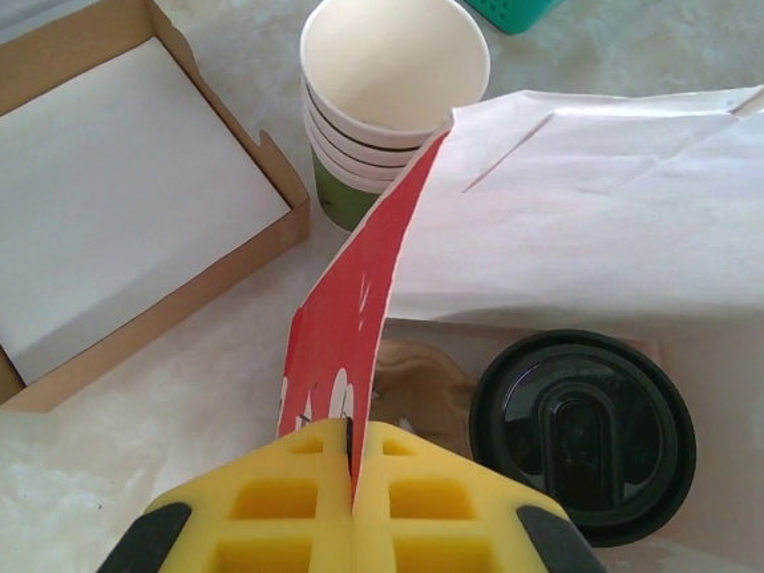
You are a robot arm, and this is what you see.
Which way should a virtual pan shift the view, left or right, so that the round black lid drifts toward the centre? Right
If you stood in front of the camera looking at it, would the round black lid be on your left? Yes
